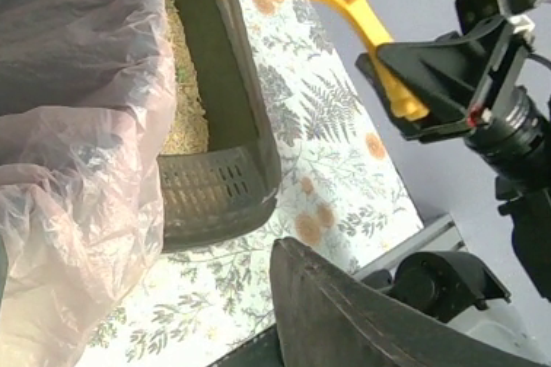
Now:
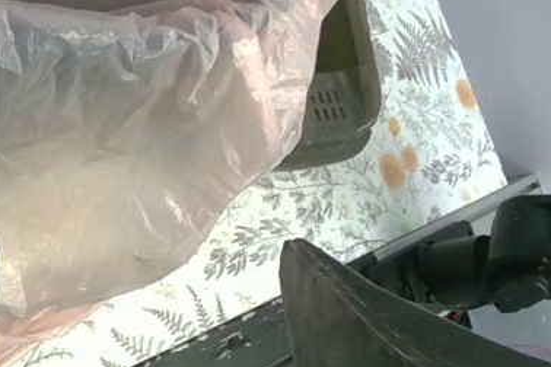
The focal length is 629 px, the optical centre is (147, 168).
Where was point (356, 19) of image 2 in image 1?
[253, 94]
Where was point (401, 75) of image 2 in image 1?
[310, 135]
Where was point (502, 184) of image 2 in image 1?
[418, 228]
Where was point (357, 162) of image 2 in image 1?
[273, 226]
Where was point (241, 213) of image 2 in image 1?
[158, 291]
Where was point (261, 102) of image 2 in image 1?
[79, 266]
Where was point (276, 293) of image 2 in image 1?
[201, 364]
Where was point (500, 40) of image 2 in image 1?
hidden
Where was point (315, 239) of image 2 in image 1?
[238, 305]
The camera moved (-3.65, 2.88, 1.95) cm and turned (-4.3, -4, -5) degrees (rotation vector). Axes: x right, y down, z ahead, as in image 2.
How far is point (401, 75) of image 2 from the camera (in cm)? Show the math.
Same point in image 1: (310, 135)
Lens distortion: small
Without the rotation = (310, 135) rotated by (4.3, 4, 5) degrees = (363, 103)
Parallax in x = 363 − 401 = -38 px
Pixels from centre = 363 − 147 = 216 px
Depth = (focal length × move right − pixels from centre × move ahead) ÷ parallax = (629 × (-3.65) − 216 × 1.95) ÷ (-38) = (-2295.85 − 421.2) ÷ (-38) = -2717.05 ÷ (-38) = 71.5 cm
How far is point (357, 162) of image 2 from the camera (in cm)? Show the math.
Same point in image 1: (273, 226)
Lens distortion: small
Without the rotation = (273, 226) rotated by (4.3, 4, 5) degrees = (315, 192)
Parallax in x = 315 − 357 = -42 px
Pixels from centre = 315 − 147 = 168 px
Depth = (focal length × move right − pixels from centre × move ahead) ÷ parallax = (629 × (-3.65) − 168 × 1.95) ÷ (-42) = (-2295.85 − 327.6) ÷ (-42) = -2623.45 ÷ (-42) = 62.5 cm
